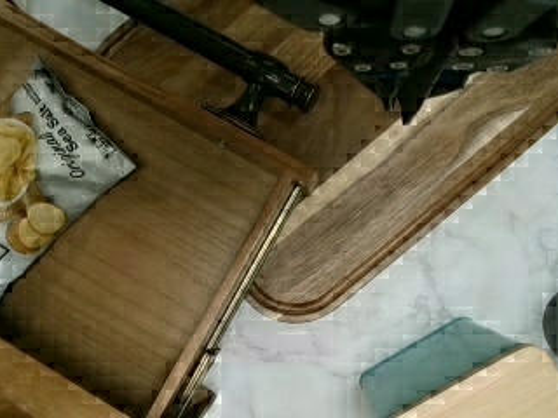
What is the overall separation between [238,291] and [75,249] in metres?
0.154

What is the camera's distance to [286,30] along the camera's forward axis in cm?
47.3

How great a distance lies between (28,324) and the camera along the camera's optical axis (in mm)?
459

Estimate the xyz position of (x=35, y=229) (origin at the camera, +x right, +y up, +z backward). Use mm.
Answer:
(-189, -16, -426)

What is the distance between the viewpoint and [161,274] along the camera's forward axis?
0.454 metres

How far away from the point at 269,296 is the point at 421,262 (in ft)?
0.449

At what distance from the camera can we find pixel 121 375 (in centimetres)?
45.3

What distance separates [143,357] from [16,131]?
0.680ft

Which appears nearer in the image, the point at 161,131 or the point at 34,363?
the point at 34,363

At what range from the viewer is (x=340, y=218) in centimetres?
46.4

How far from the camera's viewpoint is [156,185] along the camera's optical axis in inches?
18.01

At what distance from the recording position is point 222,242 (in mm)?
453

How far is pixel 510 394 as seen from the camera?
0.324 meters

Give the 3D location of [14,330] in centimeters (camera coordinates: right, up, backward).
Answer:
(-22.2, -10.2, -46.0)

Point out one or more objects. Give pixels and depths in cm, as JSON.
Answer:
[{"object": "handle", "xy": [220, 54], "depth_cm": 40.8}]

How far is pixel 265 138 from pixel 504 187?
0.698ft

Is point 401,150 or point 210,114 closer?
point 210,114
